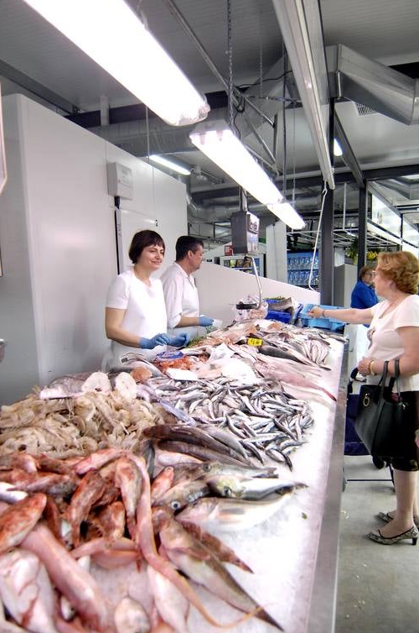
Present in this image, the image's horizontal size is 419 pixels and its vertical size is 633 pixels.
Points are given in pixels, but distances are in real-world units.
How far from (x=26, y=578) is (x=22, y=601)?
49 mm

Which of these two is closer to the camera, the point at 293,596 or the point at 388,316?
the point at 293,596

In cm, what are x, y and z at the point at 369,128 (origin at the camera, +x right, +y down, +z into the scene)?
(287, -337, 732)

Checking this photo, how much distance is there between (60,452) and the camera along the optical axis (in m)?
1.42

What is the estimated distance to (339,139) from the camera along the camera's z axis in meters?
6.87

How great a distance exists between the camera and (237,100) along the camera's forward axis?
5123 millimetres

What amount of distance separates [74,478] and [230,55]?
2906 mm

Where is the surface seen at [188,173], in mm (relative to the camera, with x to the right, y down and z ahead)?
(-451, -3012, 8609)

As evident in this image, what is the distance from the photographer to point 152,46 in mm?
1815

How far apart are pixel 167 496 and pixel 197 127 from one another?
7.90ft

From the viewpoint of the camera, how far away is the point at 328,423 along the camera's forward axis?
82.8 inches

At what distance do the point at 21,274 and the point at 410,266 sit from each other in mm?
3075

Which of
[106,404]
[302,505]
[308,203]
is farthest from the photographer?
[308,203]

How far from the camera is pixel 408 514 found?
2.92 meters

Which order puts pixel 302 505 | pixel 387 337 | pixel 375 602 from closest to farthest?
pixel 302 505, pixel 375 602, pixel 387 337

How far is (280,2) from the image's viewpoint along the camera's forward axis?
6.26 ft

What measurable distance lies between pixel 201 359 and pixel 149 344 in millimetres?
570

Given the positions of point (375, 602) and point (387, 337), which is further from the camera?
point (387, 337)

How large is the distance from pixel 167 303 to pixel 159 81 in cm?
260

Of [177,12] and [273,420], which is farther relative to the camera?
[177,12]

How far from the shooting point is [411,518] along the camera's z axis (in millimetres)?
2928

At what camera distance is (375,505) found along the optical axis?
136 inches

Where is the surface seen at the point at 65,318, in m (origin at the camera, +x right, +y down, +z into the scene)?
(-1.36, 0.02, 3.79)
